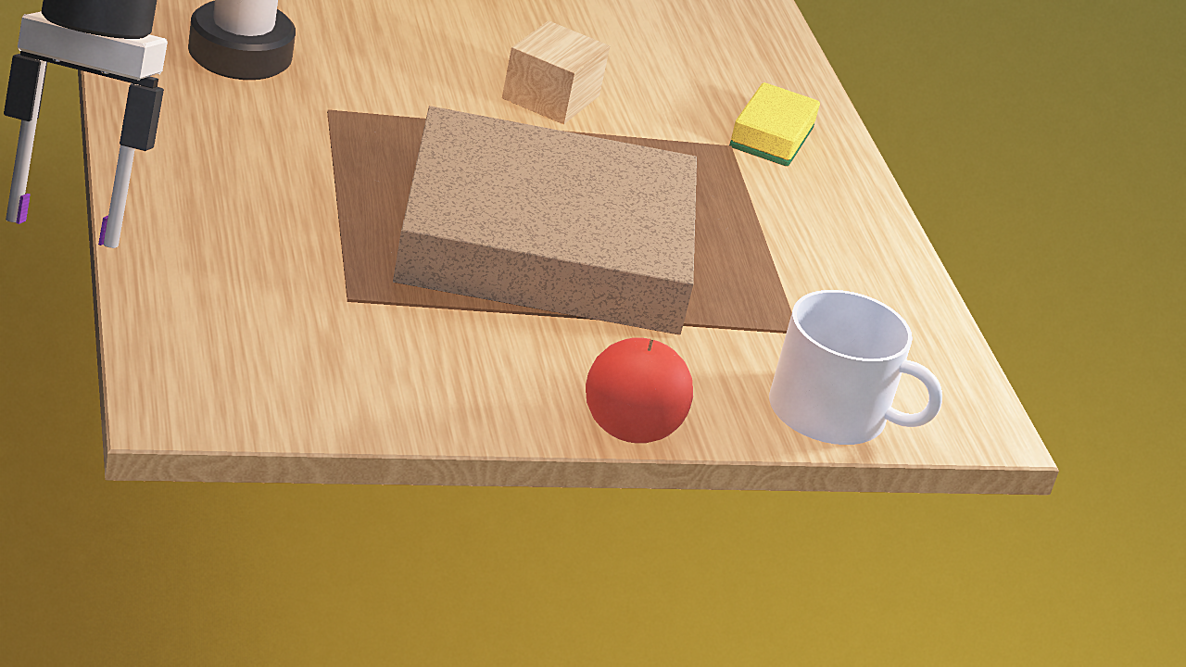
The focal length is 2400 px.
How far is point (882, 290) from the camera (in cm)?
198.2
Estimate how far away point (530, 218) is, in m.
1.872
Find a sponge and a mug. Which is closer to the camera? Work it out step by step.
Sponge: pixel (775, 124), depth ≈ 212.2 cm
Mug: pixel (840, 383), depth ≈ 175.9 cm
Compare the depths: 175.9 < 212.2
Closer: mug
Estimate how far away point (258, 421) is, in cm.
168.3
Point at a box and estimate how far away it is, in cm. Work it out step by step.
Position in the image: (550, 220)
Endpoints: (410, 193), (693, 246)
Size in the image = √((693 − 410)² + (246 − 193)²) = 288 px
Real size ≈ 22.5 cm
Distance from the camera = focal length × real size ÷ size in the image = 2400 × 22.5 ÷ 288 = 187.5 cm
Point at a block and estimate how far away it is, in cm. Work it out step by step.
Position in the image: (555, 71)
Endpoints: (538, 113), (572, 30)
Size in the image = √((572 − 538)² + (113 − 30)²) = 90 px
Real size ≈ 8.4 cm
Distance from the camera = focal length × real size ÷ size in the image = 2400 × 8.4 ÷ 90 = 224.0 cm
